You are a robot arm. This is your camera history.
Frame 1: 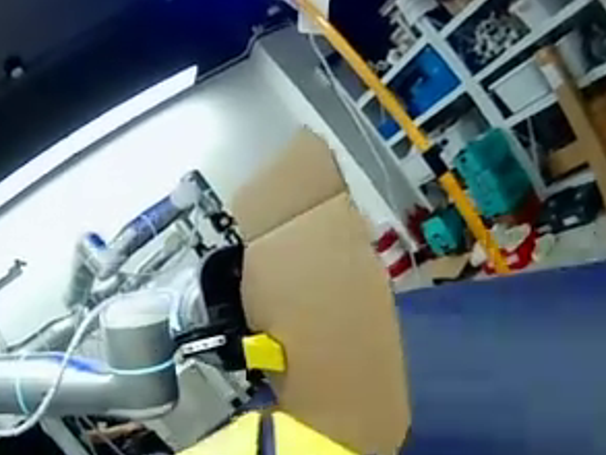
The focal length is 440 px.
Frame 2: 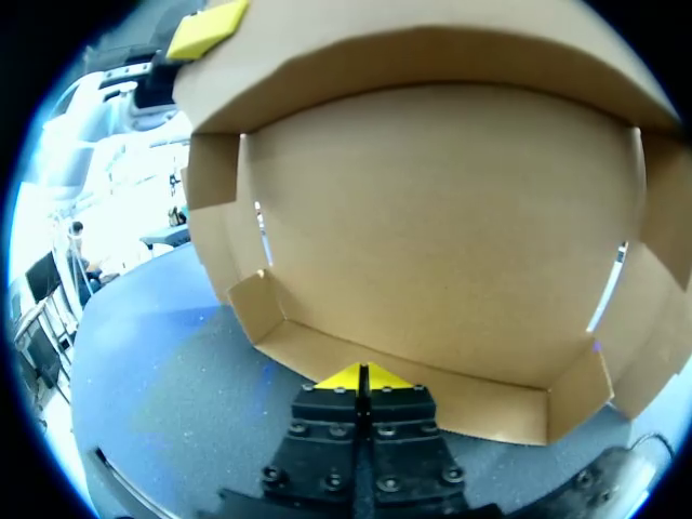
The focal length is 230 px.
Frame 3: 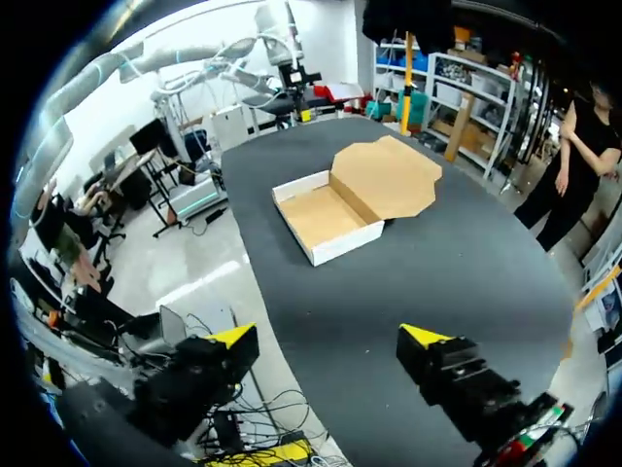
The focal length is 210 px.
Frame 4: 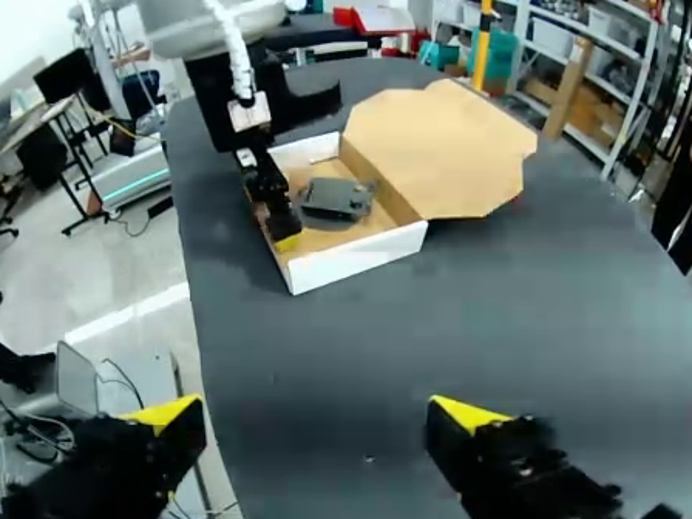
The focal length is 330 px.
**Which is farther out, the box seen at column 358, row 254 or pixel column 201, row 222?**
pixel column 201, row 222

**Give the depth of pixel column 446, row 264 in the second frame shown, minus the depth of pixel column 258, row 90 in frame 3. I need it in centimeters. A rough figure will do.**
-98 cm

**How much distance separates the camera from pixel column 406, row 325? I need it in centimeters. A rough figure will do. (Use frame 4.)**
approximately 28 cm

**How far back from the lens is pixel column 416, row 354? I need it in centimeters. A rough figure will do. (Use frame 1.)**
approximately 56 cm

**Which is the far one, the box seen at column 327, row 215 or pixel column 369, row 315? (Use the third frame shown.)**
the box seen at column 327, row 215

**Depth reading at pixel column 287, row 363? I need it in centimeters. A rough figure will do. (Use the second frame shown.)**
approximately 13 cm

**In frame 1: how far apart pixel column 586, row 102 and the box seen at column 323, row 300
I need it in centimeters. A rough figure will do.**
approximately 246 cm

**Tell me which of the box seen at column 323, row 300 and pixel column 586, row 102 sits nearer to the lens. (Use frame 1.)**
the box seen at column 323, row 300

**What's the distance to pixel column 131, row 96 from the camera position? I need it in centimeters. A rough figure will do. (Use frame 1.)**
approximately 293 cm

